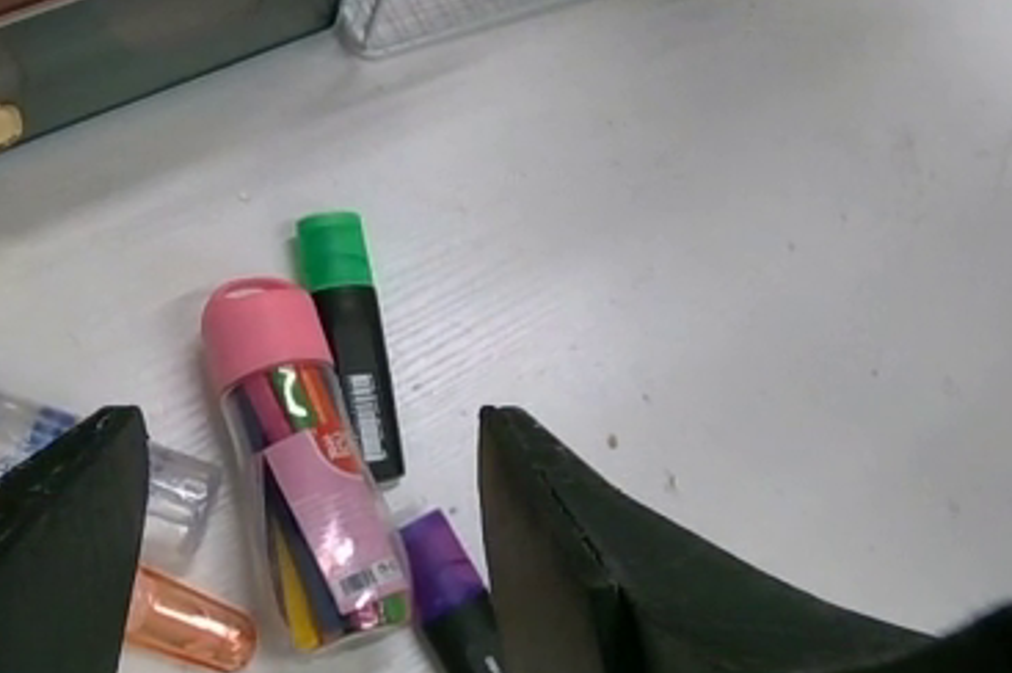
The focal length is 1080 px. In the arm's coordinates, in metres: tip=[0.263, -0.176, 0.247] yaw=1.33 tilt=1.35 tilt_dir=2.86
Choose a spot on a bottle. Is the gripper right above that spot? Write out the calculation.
Bottle: at (324, 544)
Spot straight below the gripper: (227, 663)
Error right in the picture: about 0.027 m
Error up in the picture: about 0.031 m
Picture right, in the arm's axes = (cos(yaw), sin(yaw)) = (cos(1.33), sin(1.33)) = (0.238, 0.971)
Picture up, in the arm's axes = (-sin(yaw), cos(yaw)) = (-0.971, 0.238)
Move = error right * picture right + error up * picture up = 0.027 * (0.238, 0.971) + 0.031 * (-0.971, 0.238) = (-0.024, 0.034) m
Goal = tip + move = (0.263, -0.176) + (-0.024, 0.034) = (0.239, -0.142) m
Distance to move = sqrt((-0.024)^2 + 0.034^2) = 0.042 m
Lined up (within 0.02 m)? 0.042 >= 0.02, so no
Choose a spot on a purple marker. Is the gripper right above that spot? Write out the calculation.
Purple marker: at (459, 624)
Spot straight below the gripper: (227, 663)
Error right in the picture: about 0.077 m
Error up in the picture: about 0.013 m
Picture right, in the arm's axes = (cos(yaw), sin(yaw)) = (cos(1.33), sin(1.33)) = (0.238, 0.971)
Picture up, in the arm's axes = (-sin(yaw), cos(yaw)) = (-0.971, 0.238)
Move = error right * picture right + error up * picture up = 0.077 * (0.238, 0.971) + 0.013 * (-0.971, 0.238) = (0.006, 0.078) m
Goal = tip + move = (0.263, -0.176) + (0.006, 0.078) = (0.269, -0.098) m
Distance to move = sqrt(0.006^2 + 0.078^2) = 0.078 m
Lined up (within 0.02 m)? 0.078 >= 0.02, so no
